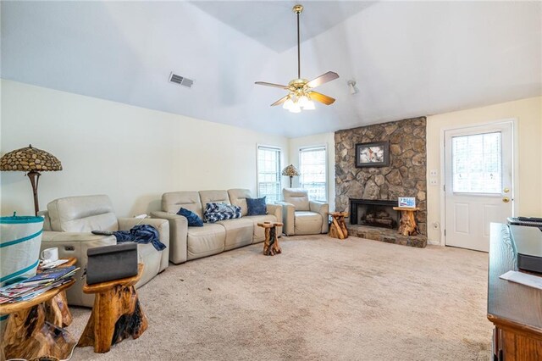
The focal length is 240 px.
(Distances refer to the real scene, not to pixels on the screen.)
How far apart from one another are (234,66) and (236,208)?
240 cm

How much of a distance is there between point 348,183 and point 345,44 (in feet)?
9.47

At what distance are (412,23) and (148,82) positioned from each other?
11.7ft

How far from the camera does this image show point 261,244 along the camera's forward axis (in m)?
4.23

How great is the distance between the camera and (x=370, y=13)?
2.81 meters

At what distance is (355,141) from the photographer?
5.16 m

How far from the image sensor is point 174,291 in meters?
2.46

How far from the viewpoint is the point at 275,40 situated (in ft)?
10.8

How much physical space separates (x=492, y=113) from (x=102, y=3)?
5359 mm

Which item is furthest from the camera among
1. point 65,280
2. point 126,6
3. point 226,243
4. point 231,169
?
point 231,169

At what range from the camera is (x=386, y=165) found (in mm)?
4707

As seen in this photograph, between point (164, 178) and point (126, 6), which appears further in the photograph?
point (164, 178)

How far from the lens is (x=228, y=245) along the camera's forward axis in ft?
12.3

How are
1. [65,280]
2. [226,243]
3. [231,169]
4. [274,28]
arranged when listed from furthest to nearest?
1. [231,169]
2. [226,243]
3. [274,28]
4. [65,280]

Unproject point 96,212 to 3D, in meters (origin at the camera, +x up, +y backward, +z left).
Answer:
(-0.40, -2.96, 2.20)

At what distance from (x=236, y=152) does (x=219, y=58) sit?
2101 mm

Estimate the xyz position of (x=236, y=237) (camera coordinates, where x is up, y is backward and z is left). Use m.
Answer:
(-0.94, -3.86, 0.56)

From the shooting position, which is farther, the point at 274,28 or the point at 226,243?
the point at 226,243

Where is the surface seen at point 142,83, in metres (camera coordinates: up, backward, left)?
(1.41, -3.43, 1.87)

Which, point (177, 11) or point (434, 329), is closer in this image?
point (434, 329)

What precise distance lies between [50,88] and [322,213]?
478 cm

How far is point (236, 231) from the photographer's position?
3852 mm

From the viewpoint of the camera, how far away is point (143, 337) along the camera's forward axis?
1.76 metres
